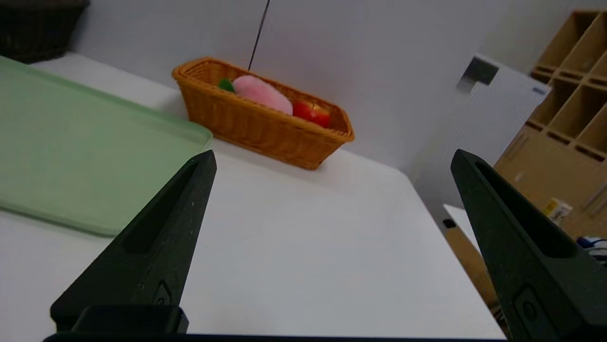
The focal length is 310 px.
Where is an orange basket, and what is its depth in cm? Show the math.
Location: (260, 121)
Opposite edges: (177, 83), (341, 145)
Apparent span = √((341 - 177)² + (145 - 83)²) = 175 px
Physical span ≈ 25.9 cm
Distance = focal length × physical span / apparent span = 310 × 25.9 / 175 = 45.9 cm
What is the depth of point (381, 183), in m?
0.624
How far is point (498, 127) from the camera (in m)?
1.329
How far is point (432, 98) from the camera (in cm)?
64.2
